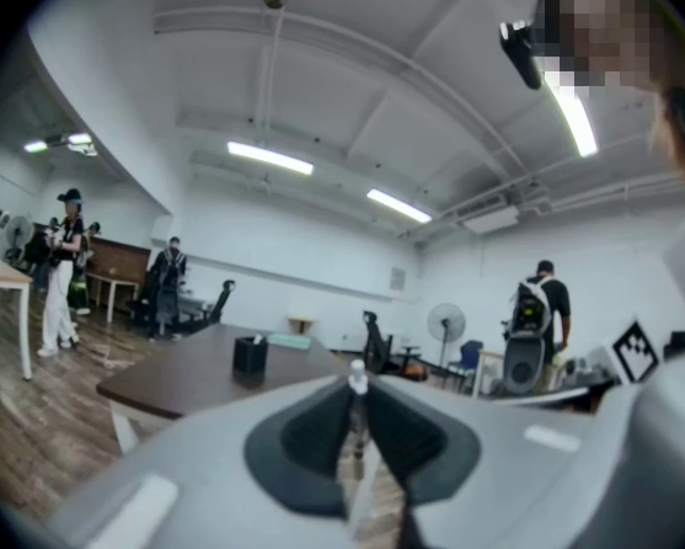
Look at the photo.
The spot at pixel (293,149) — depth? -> ~2.435 metres.
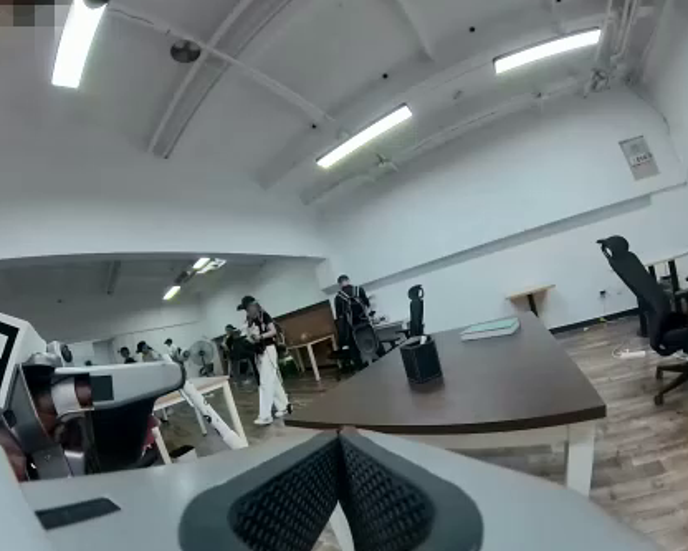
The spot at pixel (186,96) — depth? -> ~1.977 metres.
